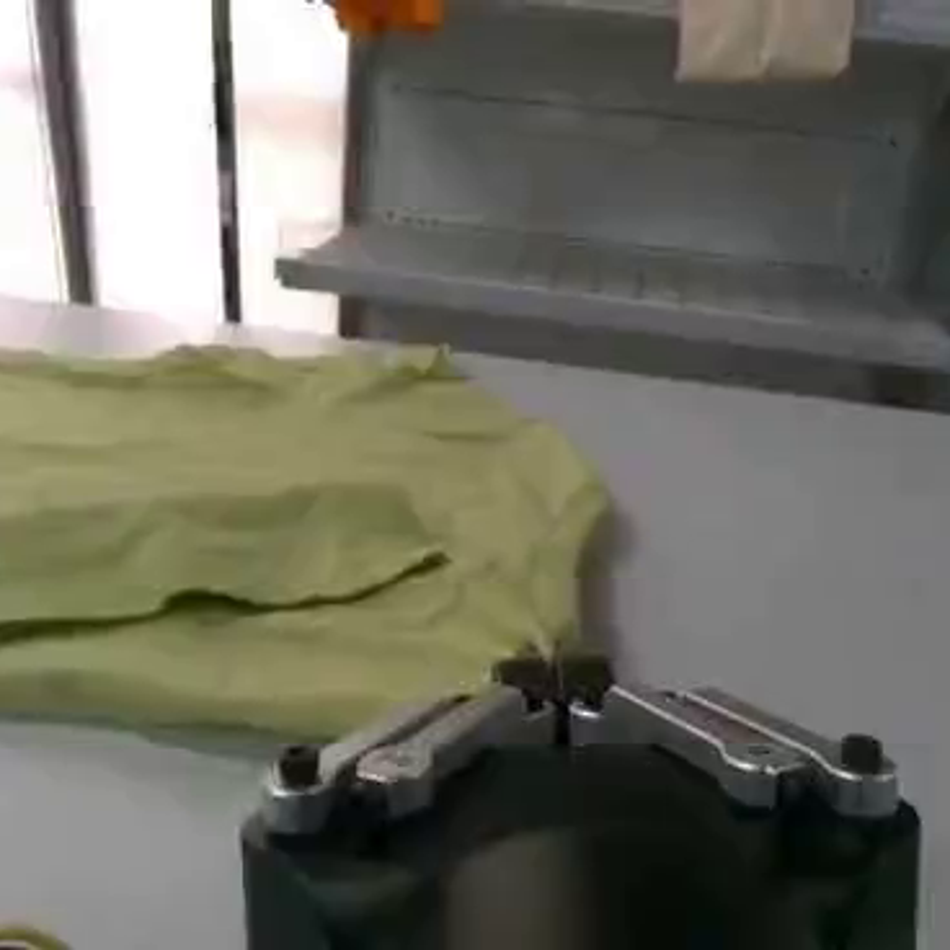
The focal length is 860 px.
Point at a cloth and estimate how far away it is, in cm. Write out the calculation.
Location: (755, 40)
Endpoints: (680, 41), (850, 41)
Apparent span = 850 − 680 = 170 px
True span ≈ 18.9 cm
Distance = focal length × true span ÷ apparent span = 860 × 18.9 ÷ 170 = 95.6 cm
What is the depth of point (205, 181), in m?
1.71
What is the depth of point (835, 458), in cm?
47.3
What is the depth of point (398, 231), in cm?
135.7
